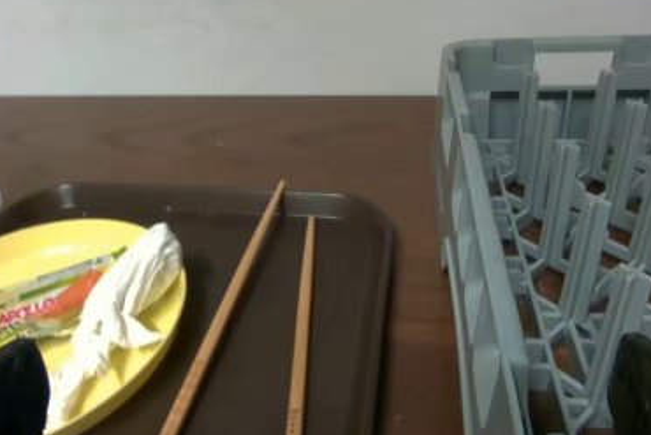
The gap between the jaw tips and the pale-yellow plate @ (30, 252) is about 34.6 cm.
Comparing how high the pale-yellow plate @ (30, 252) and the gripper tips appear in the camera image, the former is higher.
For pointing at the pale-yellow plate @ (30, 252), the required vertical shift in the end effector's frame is down.
